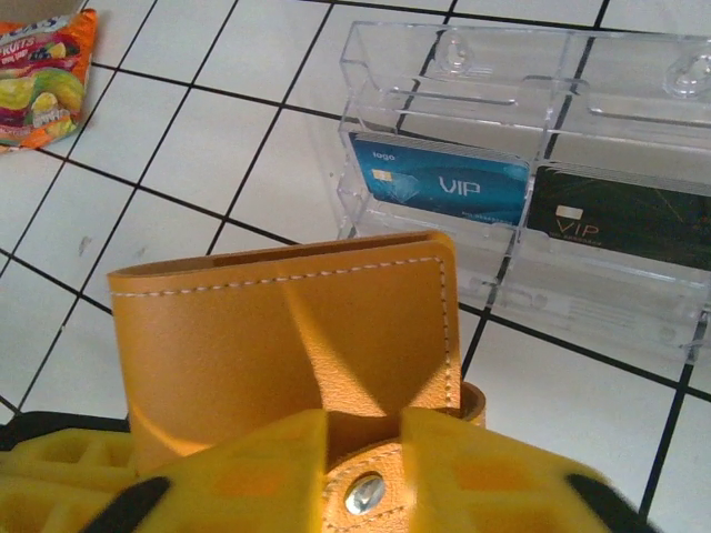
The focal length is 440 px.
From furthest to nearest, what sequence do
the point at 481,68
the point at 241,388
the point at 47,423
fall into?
the point at 481,68 → the point at 47,423 → the point at 241,388

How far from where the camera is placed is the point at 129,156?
0.38 metres

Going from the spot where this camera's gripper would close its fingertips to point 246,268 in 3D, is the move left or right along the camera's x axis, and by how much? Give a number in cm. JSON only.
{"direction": "left", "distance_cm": 2.3}

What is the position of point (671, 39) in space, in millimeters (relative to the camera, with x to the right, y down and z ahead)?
(187, -137, 257)

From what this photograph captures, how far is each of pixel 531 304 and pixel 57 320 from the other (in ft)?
1.17

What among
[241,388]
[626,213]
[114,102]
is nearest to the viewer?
[241,388]

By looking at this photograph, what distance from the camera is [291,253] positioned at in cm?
8.8

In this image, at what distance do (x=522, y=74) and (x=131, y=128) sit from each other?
325 mm

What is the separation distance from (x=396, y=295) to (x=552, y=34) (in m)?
0.28

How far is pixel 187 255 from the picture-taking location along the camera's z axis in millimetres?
329

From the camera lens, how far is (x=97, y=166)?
15.23 inches

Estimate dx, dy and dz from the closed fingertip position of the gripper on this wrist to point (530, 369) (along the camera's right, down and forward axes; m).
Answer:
(0.093, 0.019, 0.143)

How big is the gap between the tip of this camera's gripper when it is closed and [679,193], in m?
0.16

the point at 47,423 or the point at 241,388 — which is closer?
the point at 241,388

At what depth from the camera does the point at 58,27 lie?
41.2 cm

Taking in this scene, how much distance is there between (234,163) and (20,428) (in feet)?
0.85

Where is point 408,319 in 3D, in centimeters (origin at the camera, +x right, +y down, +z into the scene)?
(1.1, 1.0, 8.9)

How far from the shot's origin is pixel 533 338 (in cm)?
24.0

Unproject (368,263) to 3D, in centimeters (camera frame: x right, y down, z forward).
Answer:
(0.3, -0.1, 8.6)

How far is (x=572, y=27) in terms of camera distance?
285mm

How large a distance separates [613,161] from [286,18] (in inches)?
11.03

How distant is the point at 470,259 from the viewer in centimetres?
26.0

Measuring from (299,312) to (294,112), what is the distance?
11.12 inches

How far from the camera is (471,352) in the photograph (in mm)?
248

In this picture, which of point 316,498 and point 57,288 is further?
point 57,288

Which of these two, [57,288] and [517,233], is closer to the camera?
[517,233]

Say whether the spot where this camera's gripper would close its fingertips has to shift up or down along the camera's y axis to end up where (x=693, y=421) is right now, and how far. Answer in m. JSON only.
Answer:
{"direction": "down", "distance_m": 0.038}
